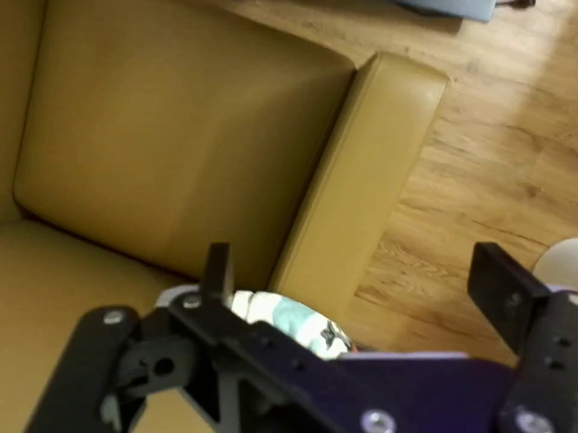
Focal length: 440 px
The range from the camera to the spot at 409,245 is 129.2 centimetres.
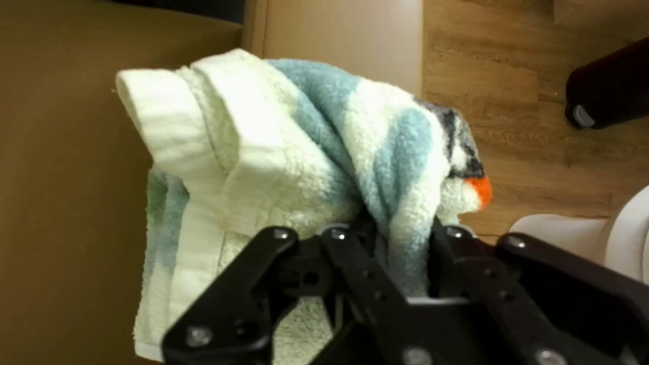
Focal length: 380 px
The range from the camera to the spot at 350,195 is 15.4 centimetres.
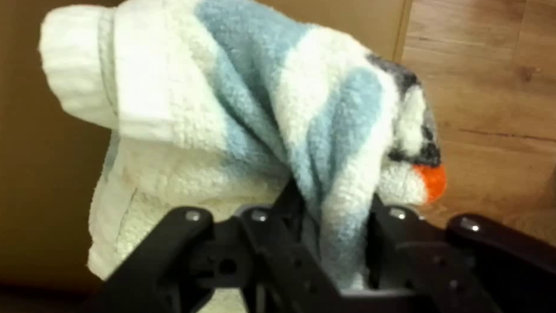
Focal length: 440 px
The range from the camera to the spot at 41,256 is 45.1 centimetres.
